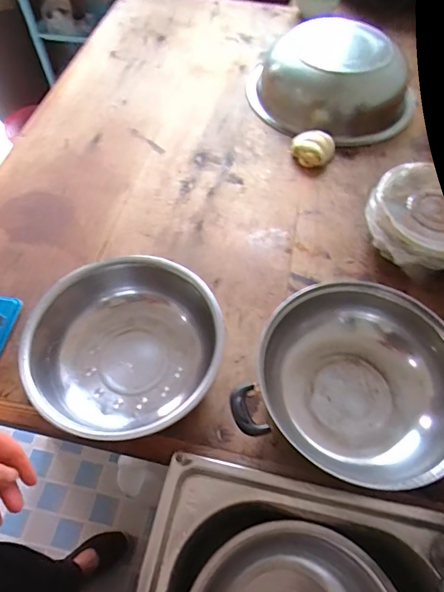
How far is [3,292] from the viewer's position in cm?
64.0

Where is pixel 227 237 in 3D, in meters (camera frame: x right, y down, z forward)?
(0.009, -0.101, 0.706)

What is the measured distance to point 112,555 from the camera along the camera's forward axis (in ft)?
3.430

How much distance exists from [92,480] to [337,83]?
3.819 feet

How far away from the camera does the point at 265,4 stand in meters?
1.194

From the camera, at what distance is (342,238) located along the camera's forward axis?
2.313 ft

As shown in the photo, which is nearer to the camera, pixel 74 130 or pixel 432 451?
pixel 432 451

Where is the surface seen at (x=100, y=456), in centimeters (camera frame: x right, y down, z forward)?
(-34.9, 45.9, 117.0)

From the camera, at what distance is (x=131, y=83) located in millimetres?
964

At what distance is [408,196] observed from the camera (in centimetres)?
63.3

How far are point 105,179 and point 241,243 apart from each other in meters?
0.296

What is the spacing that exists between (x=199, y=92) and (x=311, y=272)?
55.9cm

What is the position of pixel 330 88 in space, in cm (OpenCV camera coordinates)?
(22.7, -43.5, 85.6)

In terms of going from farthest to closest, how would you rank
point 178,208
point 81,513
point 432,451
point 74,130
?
point 81,513 → point 74,130 → point 178,208 → point 432,451

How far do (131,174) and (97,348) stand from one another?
0.361 m

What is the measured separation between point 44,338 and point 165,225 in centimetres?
28.3

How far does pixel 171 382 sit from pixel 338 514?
0.263 meters

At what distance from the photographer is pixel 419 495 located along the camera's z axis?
0.484 meters

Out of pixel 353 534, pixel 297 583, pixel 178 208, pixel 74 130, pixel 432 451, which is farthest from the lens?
pixel 74 130

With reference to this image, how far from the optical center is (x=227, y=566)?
1.865 ft

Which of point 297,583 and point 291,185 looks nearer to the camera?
point 297,583

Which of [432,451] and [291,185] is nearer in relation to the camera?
[432,451]

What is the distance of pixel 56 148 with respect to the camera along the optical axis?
2.720ft
